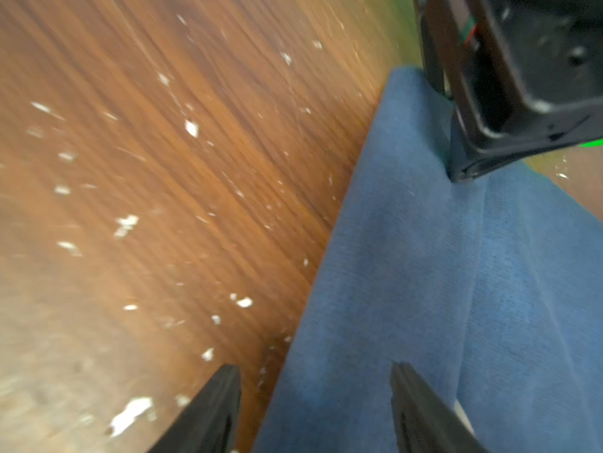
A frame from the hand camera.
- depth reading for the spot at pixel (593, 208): 10.0 inches
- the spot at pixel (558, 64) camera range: 3.3 inches
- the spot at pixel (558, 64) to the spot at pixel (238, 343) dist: 6.0 inches
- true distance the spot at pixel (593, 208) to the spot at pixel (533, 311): 6.6 inches
